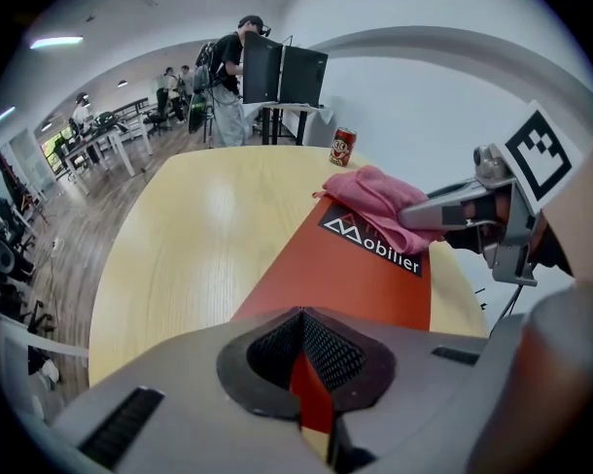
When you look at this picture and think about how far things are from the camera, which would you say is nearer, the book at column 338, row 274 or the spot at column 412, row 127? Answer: I'd say the book at column 338, row 274.
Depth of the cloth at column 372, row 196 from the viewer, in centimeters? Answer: That's 16.4 centimeters.
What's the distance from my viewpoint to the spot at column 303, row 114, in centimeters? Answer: Roughly 127.1 centimeters from the viewpoint.
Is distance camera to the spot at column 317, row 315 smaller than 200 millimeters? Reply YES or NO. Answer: YES
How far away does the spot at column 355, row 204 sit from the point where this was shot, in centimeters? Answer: About 17.8 centimeters from the camera.
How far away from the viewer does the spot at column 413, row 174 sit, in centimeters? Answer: It's 68.2 centimeters away.
